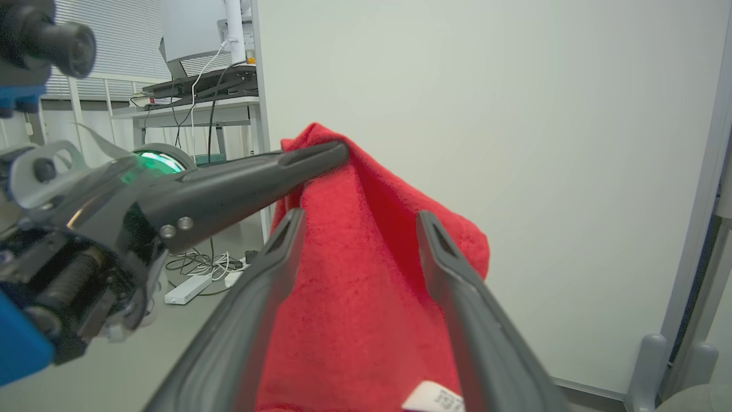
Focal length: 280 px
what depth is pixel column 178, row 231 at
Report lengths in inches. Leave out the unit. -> 3.8
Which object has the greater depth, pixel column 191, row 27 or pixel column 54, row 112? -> pixel column 54, row 112
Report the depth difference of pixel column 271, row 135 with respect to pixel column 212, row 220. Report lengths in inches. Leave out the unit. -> 29.0
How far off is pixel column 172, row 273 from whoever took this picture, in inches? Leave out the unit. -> 52.1
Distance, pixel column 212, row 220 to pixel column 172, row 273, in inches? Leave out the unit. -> 60.2
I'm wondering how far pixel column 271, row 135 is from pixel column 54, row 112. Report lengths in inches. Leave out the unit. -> 86.2
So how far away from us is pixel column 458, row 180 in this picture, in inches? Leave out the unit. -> 24.7
